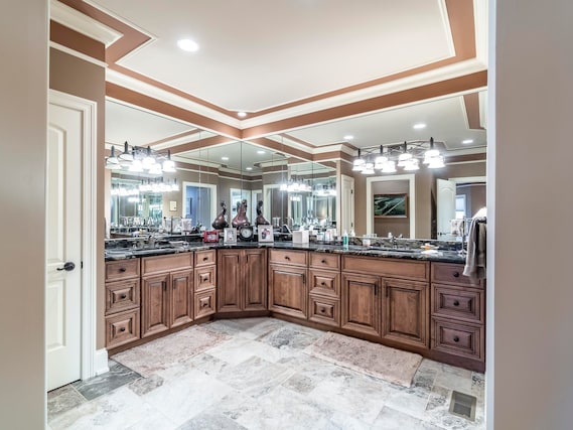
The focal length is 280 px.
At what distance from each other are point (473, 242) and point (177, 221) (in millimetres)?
3274

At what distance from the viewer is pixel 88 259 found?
2231 mm

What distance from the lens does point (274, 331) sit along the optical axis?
3.18 meters

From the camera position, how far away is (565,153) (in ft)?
2.44

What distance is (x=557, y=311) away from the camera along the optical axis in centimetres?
75

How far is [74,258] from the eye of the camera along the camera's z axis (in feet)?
7.11

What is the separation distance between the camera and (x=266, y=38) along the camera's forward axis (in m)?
2.35

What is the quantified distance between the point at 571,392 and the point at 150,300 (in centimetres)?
295

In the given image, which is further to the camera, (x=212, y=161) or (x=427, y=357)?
(x=212, y=161)

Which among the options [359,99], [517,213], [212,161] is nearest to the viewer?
[517,213]

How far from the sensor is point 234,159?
14.3 ft

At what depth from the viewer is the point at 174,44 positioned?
2430 millimetres

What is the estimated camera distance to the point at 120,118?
306 centimetres

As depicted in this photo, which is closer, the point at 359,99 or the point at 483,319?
the point at 483,319

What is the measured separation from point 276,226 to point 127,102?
8.17ft

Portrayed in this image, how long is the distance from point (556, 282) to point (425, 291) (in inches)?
76.0

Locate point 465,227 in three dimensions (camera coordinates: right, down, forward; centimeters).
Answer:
(175, 12, 278)

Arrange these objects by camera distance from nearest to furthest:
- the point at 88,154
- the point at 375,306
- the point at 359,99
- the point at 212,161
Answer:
the point at 88,154, the point at 375,306, the point at 359,99, the point at 212,161

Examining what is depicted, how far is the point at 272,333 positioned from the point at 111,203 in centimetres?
221

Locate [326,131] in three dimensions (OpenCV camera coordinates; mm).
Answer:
(535, -1113, 3791)

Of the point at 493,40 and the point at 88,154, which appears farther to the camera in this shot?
the point at 88,154

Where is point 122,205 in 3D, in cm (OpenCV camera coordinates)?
(-181, -10, 312)

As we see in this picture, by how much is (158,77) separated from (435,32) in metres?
2.64
